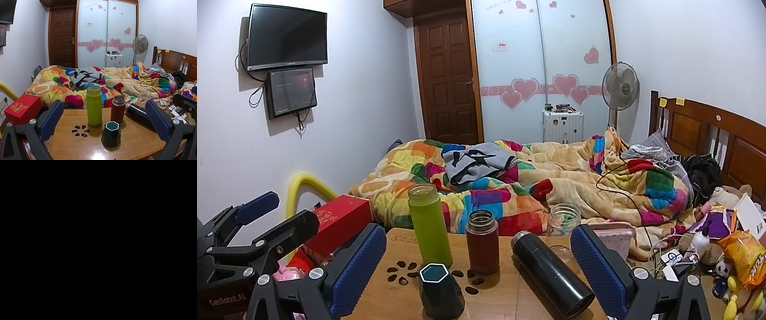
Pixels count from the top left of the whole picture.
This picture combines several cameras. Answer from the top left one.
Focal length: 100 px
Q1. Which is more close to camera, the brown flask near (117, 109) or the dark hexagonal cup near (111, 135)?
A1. the dark hexagonal cup

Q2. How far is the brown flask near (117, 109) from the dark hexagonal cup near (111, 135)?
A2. 5.1 inches

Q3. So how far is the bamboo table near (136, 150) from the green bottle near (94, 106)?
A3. 9.6 inches

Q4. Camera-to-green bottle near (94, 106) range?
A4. 14.6 inches

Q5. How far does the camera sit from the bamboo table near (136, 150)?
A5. 10.9 inches

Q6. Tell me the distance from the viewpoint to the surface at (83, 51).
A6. 90.1 inches

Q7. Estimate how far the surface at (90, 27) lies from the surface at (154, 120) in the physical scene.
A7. 94.2 inches

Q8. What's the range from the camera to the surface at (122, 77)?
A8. 46.0 inches

